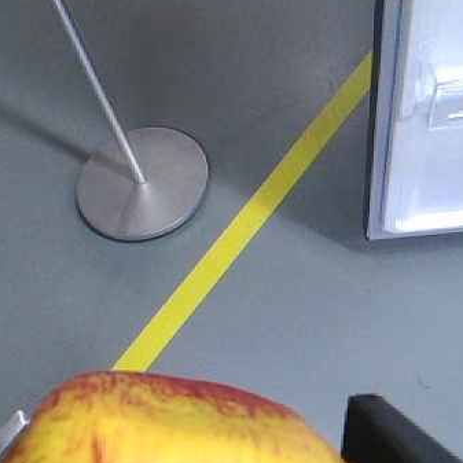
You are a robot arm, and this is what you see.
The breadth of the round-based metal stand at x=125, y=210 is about 28.6 cm.
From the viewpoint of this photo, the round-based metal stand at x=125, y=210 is 144.3 cm away.
